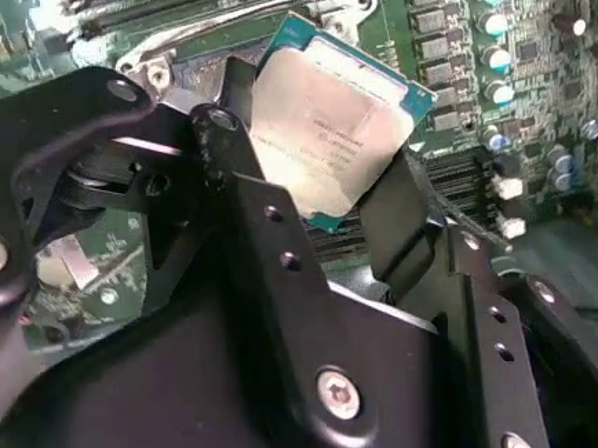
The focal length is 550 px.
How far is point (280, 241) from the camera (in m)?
0.084
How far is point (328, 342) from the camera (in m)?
0.070
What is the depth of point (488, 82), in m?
0.219
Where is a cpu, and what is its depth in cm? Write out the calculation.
Pixel: (324, 124)
Edge pixels: (253, 86), (388, 165)
Span in pixels = sqrt((388 - 253)**2 + (165 - 86)**2) = 156 px
Real span ~ 4.1 cm
Depth = focal length * real span / span in pixels = 550 * 4.1 / 156 = 14.5 cm
